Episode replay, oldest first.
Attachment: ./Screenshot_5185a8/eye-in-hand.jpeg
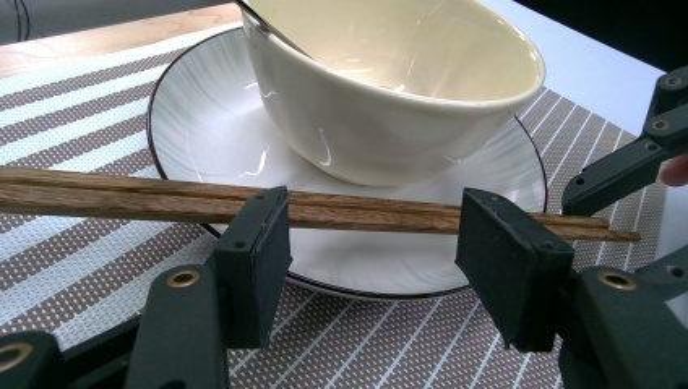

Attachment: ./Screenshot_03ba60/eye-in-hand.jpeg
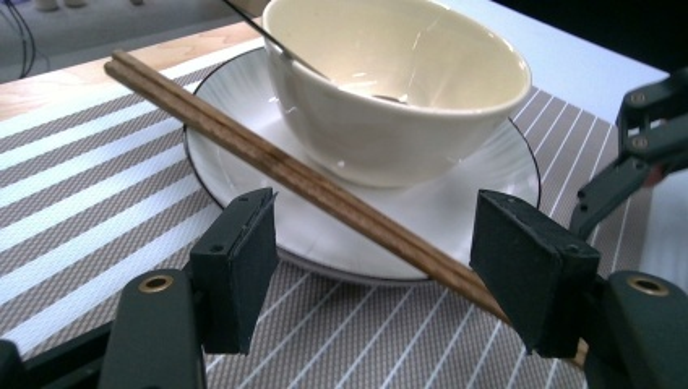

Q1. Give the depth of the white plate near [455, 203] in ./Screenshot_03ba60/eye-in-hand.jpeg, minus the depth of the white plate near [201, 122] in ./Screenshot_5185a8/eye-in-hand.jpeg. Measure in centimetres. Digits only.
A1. 2.5

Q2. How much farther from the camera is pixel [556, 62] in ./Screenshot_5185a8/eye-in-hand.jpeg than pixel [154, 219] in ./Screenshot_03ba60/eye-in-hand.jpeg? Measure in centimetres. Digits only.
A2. 17.8

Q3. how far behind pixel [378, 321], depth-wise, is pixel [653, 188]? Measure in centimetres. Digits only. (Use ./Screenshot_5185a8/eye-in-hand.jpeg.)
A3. 9.6

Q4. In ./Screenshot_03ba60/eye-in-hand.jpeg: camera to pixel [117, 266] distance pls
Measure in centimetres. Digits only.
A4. 14.0

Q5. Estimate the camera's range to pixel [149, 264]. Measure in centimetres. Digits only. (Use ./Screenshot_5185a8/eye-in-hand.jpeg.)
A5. 12.9

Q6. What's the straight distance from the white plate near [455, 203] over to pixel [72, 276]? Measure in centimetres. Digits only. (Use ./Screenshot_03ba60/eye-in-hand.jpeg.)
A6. 17.4

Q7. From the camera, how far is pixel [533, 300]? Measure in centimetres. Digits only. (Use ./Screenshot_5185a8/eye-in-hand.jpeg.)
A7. 6.7

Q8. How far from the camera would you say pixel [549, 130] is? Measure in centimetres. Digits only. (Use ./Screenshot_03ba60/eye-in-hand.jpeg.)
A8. 26.9

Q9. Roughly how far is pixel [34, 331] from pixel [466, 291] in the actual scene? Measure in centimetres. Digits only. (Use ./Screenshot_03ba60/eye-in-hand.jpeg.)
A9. 14.8

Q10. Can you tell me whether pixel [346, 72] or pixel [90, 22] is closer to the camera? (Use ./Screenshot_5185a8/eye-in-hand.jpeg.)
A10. pixel [346, 72]

